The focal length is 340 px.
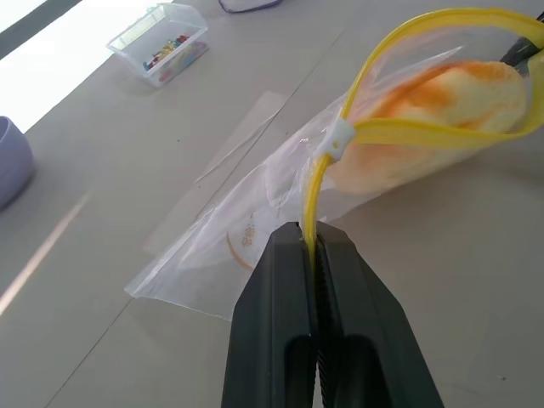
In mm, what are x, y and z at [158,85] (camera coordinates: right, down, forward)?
(-139, -150, 409)

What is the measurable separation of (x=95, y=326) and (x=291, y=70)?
0.27m

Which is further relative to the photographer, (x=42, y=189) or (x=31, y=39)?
(x=31, y=39)

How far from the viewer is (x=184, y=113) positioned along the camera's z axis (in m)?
0.35

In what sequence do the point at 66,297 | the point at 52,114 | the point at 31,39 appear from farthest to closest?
the point at 31,39 > the point at 52,114 > the point at 66,297

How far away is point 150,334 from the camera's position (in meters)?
0.21

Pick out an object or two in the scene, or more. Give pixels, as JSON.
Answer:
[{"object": "clear plastic bag", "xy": [254, 212]}]

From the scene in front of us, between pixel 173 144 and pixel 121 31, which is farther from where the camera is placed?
pixel 121 31

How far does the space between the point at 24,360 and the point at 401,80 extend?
0.985 feet

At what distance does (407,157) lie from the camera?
144 millimetres

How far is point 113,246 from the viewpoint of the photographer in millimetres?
271

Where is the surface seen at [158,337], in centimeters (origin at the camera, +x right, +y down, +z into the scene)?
(-6.9, 7.9, 20.3)

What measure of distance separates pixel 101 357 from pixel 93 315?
0.04 meters

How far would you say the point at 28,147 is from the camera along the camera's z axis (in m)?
0.38

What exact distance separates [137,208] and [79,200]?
9.0 cm

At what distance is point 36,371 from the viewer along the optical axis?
226mm

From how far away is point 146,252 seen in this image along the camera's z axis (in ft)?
0.82

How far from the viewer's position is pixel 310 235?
0.08 metres
